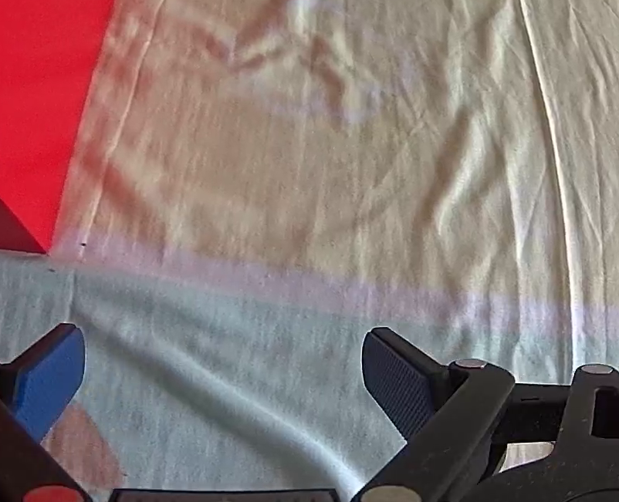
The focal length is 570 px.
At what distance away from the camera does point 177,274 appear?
226mm

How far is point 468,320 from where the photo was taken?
229mm

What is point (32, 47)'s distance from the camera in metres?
0.183

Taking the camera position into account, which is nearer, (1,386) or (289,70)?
(1,386)

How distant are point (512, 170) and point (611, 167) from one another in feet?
0.200

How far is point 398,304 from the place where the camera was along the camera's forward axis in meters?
0.230

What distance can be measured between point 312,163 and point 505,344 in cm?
11.4

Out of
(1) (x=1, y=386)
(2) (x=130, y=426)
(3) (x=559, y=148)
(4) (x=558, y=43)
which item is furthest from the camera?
(4) (x=558, y=43)

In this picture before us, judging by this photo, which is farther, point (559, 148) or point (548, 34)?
point (548, 34)

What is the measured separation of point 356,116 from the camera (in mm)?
261

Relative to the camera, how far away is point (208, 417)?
206 mm

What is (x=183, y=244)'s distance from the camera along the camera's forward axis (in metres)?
0.230

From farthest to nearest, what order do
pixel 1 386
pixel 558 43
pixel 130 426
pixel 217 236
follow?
pixel 558 43 > pixel 217 236 > pixel 130 426 > pixel 1 386

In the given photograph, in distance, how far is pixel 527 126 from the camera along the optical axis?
0.884 feet

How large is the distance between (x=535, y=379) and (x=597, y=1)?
244 mm

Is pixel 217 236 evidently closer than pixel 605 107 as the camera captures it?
Yes

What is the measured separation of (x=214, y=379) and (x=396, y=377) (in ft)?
0.366

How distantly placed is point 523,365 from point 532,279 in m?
0.039

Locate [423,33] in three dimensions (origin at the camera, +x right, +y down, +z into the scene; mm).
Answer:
(63, -112, 284)

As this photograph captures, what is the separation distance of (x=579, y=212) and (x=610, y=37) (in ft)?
0.431

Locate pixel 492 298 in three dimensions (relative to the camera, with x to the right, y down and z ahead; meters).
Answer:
(0.077, 0.021, 0.234)

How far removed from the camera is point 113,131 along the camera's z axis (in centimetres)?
24.6

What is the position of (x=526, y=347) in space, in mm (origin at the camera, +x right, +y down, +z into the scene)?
(91, 41, 227)
